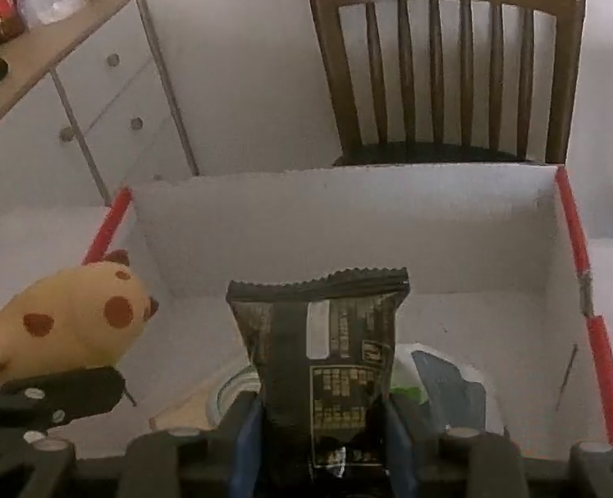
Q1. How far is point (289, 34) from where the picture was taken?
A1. 1071 mm

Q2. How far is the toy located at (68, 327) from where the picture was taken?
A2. 209 mm

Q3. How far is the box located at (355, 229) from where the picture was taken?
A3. 383 mm

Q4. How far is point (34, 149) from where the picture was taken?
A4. 819 mm

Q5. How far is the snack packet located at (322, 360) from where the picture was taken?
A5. 129 mm

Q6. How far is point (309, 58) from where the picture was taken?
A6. 1098 mm

